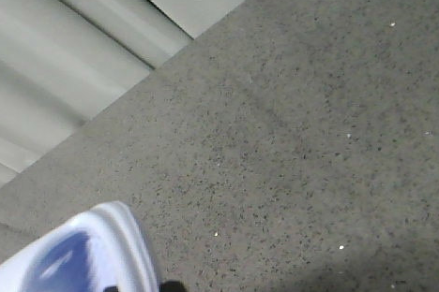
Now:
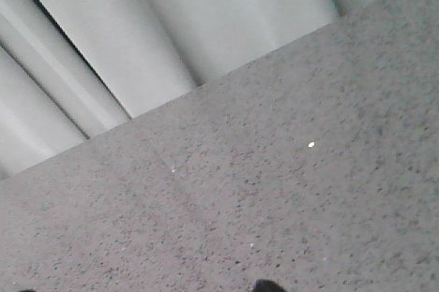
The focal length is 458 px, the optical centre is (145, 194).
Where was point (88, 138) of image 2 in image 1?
[154, 68]
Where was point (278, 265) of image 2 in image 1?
[379, 148]
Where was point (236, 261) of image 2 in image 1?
[336, 153]
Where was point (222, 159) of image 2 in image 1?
[300, 59]
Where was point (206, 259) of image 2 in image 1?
[305, 158]
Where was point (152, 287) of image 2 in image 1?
[256, 193]
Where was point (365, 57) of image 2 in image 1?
out of view
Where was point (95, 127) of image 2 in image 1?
[159, 56]
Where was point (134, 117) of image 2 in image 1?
[196, 37]
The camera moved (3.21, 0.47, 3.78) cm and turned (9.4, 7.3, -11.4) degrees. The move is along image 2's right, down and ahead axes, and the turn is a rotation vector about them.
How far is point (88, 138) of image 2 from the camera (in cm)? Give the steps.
Same point in image 1: (154, 68)
Lens distortion: small
With the camera's turn undone = (154, 68) rotated by (-9.4, -7.3, 11.4) degrees = (113, 144)
Shift in x = 113 - 88 = 25 px
Pixels from centre = 113 - 145 = -32 px
Depth = (focal length * move right - pixels from centre * move ahead) / shift = (458 * 3.21 - (-32) * 3.78) / 25 = (1470.18 - (-120.96)) / 25 = 1591.14 / 25 = 63.6 cm
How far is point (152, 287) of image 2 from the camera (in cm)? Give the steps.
Same point in image 1: (256, 193)
Lens distortion: small
With the camera's turn undone = (256, 193) rotated by (-9.4, -7.3, 11.4) degrees = (188, 284)
Shift in x = 188 - 152 = 36 px
Pixels from centre = 188 - 145 = 43 px
Depth = (focal length * move right - pixels from centre * move ahead) / shift = (458 * 3.21 - 43 * 3.78) / 36 = (1470.18 - 162.54) / 36 = 1307.64 / 36 = 36.3 cm
